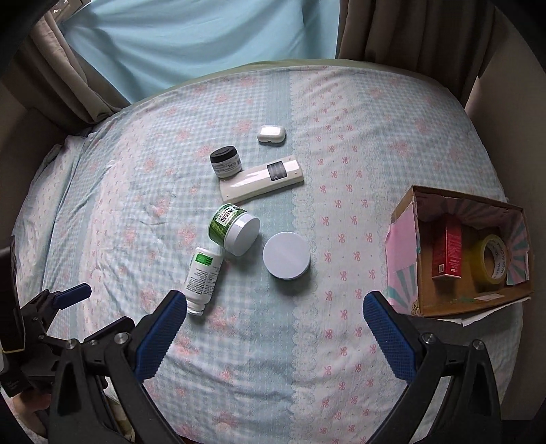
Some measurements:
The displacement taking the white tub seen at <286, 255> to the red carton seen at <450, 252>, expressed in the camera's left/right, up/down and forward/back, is 264 mm right, 1 mm up and 53 mm back.
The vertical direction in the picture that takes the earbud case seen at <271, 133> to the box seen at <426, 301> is down.
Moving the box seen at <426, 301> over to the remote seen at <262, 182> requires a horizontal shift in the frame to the left.
